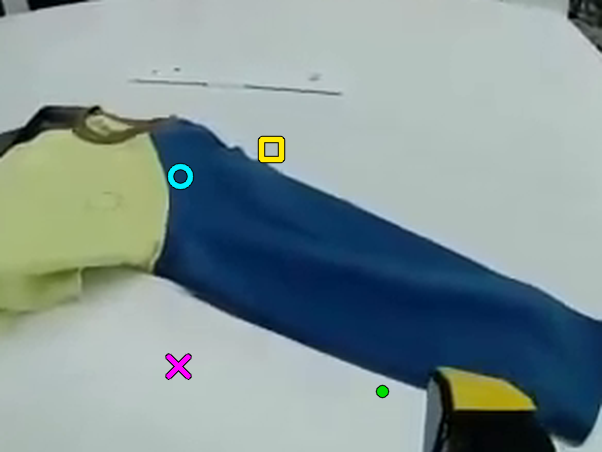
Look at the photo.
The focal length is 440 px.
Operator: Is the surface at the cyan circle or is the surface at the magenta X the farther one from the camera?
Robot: surface at the cyan circle
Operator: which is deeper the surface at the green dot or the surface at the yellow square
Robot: surface at the yellow square
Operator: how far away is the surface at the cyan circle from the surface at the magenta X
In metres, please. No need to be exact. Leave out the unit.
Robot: 0.17
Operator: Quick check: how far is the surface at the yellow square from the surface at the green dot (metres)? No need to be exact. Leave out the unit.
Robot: 0.25
